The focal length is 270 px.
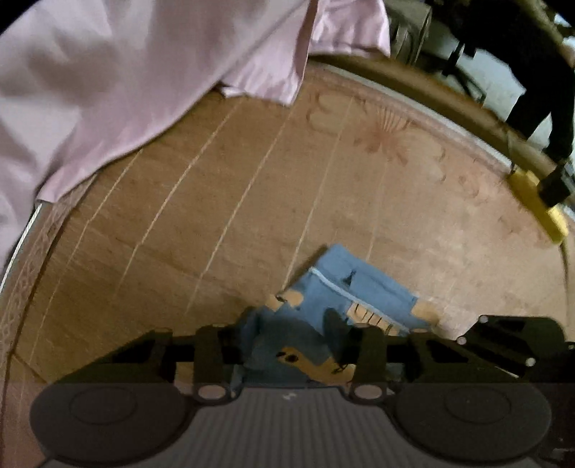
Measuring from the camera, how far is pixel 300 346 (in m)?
0.173

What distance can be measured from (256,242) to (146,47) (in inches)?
8.14

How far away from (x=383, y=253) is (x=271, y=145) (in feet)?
0.516

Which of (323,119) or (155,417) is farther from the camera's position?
(323,119)

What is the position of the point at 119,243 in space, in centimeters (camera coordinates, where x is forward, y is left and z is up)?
(20.2, 15.2, 0.1)

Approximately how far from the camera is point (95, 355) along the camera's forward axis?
0.526 feet

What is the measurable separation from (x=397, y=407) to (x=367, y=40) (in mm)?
443

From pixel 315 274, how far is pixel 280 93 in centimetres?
23.2

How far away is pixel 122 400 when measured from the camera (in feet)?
0.158

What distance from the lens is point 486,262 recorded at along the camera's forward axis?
249 millimetres

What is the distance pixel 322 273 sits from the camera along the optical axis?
0.217 meters

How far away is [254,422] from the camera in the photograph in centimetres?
4.8

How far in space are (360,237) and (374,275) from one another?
0.125ft

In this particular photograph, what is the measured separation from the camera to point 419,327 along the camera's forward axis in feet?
0.686

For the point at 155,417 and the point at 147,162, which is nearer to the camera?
the point at 155,417

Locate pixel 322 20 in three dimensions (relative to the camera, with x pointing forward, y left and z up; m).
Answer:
(0.312, -0.049, 0.356)

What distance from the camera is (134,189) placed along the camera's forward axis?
22.4 centimetres

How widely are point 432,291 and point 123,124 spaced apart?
352 millimetres

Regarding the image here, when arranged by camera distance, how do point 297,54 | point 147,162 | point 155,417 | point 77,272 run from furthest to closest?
point 297,54
point 147,162
point 77,272
point 155,417

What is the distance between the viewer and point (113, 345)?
0.548 feet

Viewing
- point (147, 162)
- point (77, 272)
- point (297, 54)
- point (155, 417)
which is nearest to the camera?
point (155, 417)

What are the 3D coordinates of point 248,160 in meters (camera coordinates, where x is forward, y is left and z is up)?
(0.255, 0.043, 0.084)

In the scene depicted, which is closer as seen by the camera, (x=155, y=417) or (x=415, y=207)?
(x=155, y=417)
